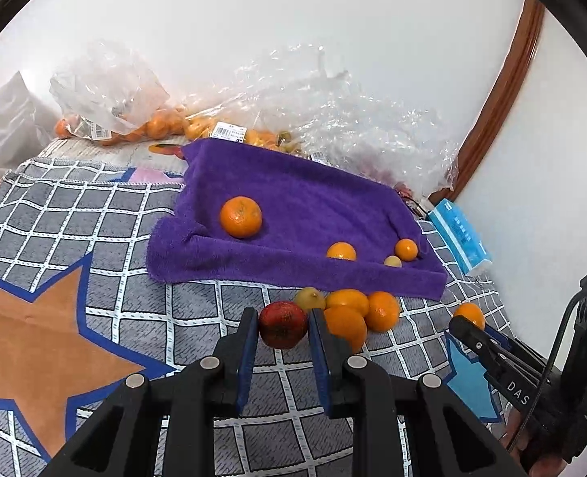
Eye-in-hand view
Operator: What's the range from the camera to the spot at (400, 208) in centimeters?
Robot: 40.4 cm
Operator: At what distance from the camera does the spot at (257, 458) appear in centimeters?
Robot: 10.6 cm
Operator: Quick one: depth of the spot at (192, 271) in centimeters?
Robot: 18.6 cm
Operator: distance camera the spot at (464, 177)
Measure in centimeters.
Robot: 61.4 cm
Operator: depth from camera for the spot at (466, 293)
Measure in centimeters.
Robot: 33.4 cm
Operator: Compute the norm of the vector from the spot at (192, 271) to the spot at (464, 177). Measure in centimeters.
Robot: 77.2 cm
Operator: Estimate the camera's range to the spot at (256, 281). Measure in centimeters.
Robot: 21.5 cm
